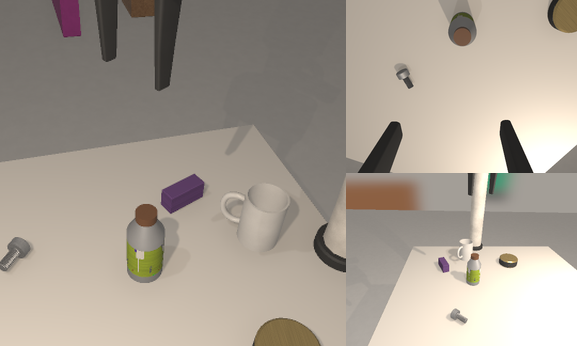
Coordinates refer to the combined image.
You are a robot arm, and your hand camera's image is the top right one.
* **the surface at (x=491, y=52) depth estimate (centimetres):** 44.7
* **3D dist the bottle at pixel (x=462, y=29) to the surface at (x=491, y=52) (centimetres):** 16.3
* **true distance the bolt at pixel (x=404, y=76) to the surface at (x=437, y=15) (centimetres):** 16.4
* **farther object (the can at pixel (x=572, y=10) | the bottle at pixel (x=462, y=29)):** can
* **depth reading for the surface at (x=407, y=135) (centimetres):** 57.6
